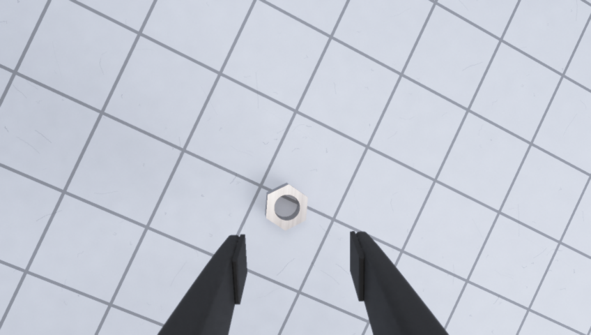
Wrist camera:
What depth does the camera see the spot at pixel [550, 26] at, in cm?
Roughly 21.4 centimeters.

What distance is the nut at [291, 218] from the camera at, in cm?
19.2 centimeters, roughly.

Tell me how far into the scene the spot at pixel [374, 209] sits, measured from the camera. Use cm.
The spot at pixel [374, 209] sits about 20.7 centimeters away.

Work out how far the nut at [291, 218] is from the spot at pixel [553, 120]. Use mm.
Around 153 millimeters.

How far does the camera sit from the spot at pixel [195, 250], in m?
0.196 meters or so.

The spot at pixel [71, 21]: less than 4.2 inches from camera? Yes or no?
no

